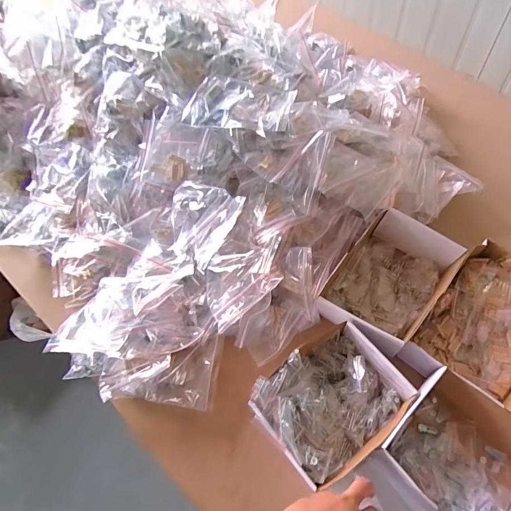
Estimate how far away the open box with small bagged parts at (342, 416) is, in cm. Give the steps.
Edges: (279, 446), (386, 359)
Physical span ≈ 22.7 cm
Span in pixels = sqrt((386 - 279)^2 + (446 - 359)^2) = 138 px
Focal length ≈ 360 px
Depth = focal length * physical span / span in pixels = 360 * 22.7 / 138 = 59.2 cm
